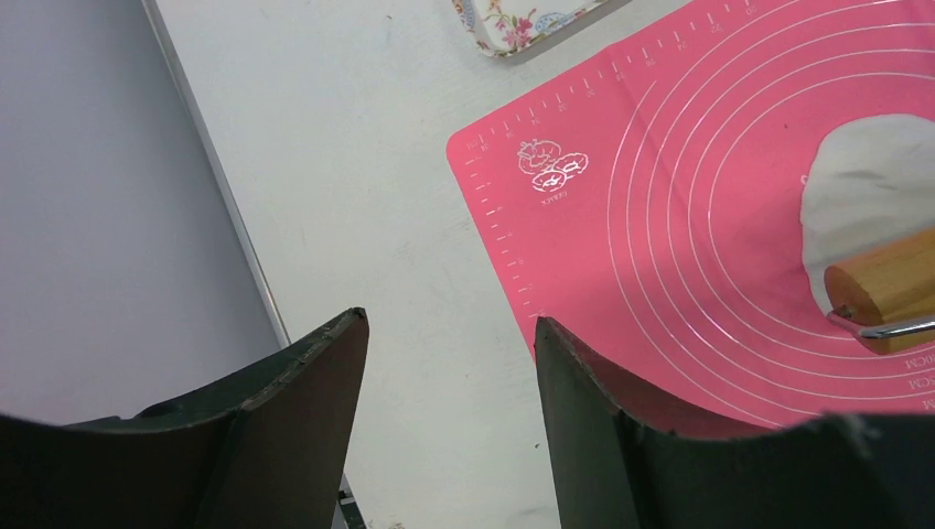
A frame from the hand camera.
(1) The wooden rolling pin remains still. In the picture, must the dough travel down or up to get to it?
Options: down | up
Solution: down
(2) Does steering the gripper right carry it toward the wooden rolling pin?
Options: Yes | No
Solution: Yes
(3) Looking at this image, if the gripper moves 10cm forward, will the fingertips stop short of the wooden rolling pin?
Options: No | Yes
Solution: No
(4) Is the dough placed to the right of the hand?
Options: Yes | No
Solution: Yes
